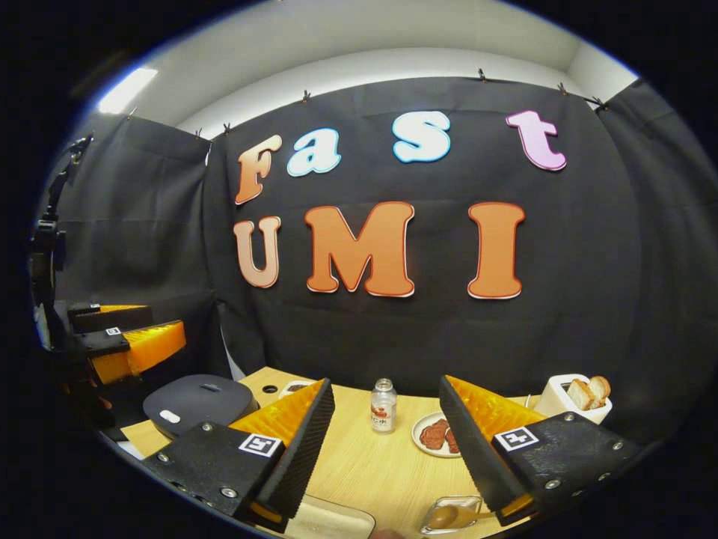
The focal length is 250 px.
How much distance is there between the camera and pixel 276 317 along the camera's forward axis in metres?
0.921

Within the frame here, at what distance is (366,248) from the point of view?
746mm

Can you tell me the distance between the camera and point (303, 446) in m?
0.075

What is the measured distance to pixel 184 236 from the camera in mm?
890

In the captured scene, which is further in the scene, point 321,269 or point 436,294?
point 321,269

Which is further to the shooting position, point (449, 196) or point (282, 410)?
point (449, 196)

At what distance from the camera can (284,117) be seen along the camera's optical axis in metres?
0.831

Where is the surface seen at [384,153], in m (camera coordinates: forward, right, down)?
(0.702, 0.074, -0.435)

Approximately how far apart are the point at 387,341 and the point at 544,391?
1.739ft

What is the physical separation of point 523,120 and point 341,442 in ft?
4.104

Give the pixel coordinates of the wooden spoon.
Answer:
[450,515]

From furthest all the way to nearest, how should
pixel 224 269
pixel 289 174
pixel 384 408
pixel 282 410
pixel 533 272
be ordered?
pixel 224 269 > pixel 289 174 > pixel 533 272 > pixel 384 408 > pixel 282 410

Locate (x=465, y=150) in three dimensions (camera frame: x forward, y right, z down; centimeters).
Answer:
(60.9, 32.3, -42.8)

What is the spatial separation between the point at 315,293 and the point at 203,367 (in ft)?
2.550

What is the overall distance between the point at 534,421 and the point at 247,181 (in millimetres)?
1153

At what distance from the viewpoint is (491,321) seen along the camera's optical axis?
619 millimetres

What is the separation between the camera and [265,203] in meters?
0.890

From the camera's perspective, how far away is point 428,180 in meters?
0.660
